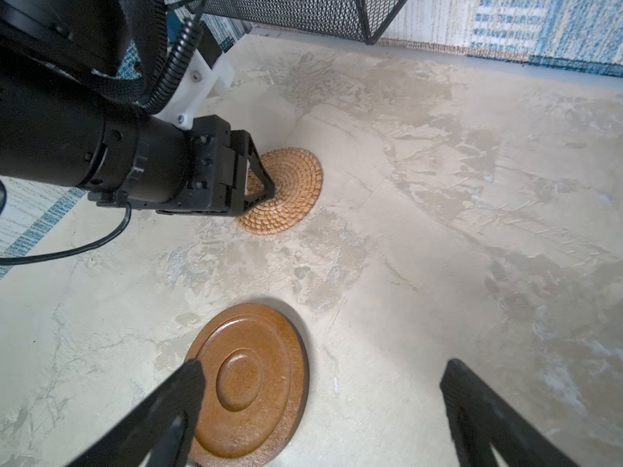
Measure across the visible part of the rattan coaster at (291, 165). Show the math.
Actual size ≈ 10.3 cm
Edges: (268, 234), (300, 148)
Apparent size = sqrt((300 - 268)^2 + (234 - 148)^2) = 92 px
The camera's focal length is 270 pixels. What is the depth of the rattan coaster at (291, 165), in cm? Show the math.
Distance from the camera = focal length * actual size / apparent size = 270 * 10.3 / 92 = 30.2 cm
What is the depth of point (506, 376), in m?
0.168
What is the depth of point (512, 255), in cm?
19.9
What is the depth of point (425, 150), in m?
0.264
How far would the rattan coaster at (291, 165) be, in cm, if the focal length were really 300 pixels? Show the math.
Distance from the camera = focal length * actual size / apparent size = 300 * 10.3 / 92 = 33.6 cm
